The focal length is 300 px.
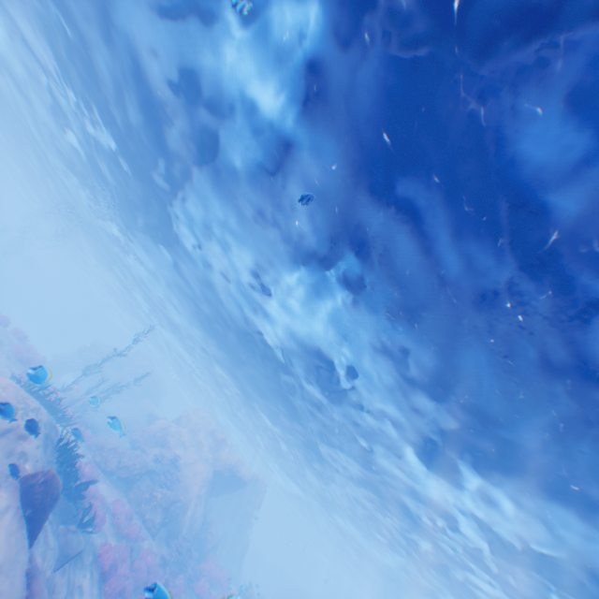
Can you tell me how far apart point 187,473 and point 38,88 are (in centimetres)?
2824

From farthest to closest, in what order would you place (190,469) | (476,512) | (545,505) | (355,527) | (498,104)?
1. (355,527)
2. (190,469)
3. (476,512)
4. (545,505)
5. (498,104)

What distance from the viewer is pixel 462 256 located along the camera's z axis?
7418mm

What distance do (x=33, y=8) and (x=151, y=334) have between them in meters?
39.4

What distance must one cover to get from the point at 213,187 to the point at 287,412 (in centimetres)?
1787

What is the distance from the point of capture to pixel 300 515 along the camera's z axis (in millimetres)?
52625

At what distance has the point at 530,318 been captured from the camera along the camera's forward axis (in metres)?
7.20

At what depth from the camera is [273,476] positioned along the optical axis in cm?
4784

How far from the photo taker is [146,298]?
111 ft

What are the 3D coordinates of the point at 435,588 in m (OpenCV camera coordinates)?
(11.30, 23.95, 24.84)

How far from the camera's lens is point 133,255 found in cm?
2719

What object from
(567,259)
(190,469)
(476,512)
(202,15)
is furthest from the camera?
(190,469)

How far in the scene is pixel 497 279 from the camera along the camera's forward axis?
23.6 ft

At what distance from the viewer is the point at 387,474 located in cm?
1802

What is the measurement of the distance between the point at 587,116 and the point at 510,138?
1.03 m

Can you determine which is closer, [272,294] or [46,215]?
[272,294]

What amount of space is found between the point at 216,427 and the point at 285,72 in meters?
31.3

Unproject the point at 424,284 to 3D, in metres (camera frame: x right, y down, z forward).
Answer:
(3.59, -0.44, 8.60)

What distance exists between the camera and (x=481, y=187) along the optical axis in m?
6.31

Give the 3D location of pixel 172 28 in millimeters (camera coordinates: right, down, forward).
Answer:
(-3933, -8404, 9289)

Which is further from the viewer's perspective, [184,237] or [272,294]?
[184,237]

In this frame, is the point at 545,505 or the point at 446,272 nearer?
the point at 446,272

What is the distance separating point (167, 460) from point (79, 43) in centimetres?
2532
